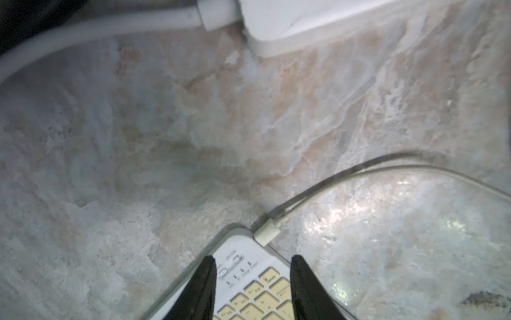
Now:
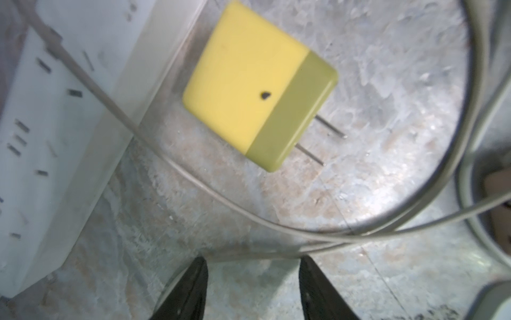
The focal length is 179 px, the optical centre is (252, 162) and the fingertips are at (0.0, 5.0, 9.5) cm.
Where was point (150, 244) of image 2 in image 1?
[396, 113]
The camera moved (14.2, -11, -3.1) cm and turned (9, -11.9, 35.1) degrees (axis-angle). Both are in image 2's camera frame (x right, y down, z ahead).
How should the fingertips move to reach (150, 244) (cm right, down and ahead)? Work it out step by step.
Match in image 1: (396, 113)
Lens distortion: small
Corrected for the turn = (396, 113) rotated by (-9, 11.9, -35.1) degrees = (396, 42)
Shift in x = 396 − 150 = 246 px
Pixels from centre = 396 − 252 = 144 px
Depth = (focal length × move right − pixels from centre × move ahead) / shift = (179 × 14.2 − 144 × (-3.1)) / 246 = (2541.8 − (-446.4)) / 246 = 2988.2 / 246 = 12.1 cm
Right of the camera ≈ -6.8 cm
Down from the camera ≈ 5.2 cm
Offset = (right, down, depth) − fingertips = (-6.8, 5.2, 12.1) − (0.0, 5.0, 9.5) = (-6.8, 0.2, 2.6) cm
Is that point where the fingertips would close? no
